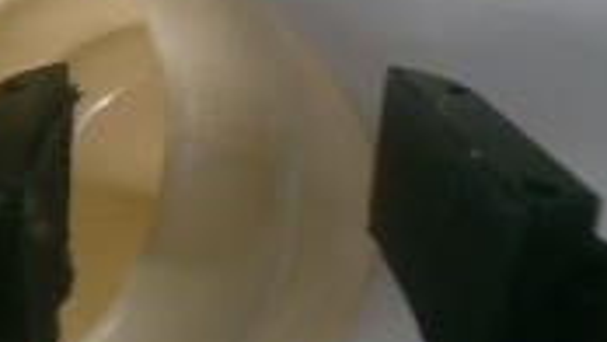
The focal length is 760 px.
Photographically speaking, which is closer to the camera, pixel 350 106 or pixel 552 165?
pixel 552 165

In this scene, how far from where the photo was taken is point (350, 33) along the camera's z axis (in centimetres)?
20.7

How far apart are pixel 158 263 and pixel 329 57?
113mm

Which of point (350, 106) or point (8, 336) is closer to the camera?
point (8, 336)

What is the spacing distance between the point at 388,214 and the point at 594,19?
113 mm

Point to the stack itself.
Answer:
(109, 193)

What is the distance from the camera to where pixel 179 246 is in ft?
0.35

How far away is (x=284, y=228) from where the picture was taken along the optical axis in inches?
4.53

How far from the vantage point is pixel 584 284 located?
7.9cm

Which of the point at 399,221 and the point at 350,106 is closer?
the point at 399,221

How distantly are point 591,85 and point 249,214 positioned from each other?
0.367 ft

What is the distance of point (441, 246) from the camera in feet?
0.30

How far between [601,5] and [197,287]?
131 mm

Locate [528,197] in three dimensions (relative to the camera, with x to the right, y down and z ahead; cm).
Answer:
(2.0, 0.2, 7.7)

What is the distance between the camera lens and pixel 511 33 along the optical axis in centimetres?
19.7

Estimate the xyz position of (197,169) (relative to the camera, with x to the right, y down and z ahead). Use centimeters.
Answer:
(-1.5, 0.0, 10.7)

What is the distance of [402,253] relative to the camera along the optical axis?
100mm

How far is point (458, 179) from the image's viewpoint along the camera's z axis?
8.6 cm
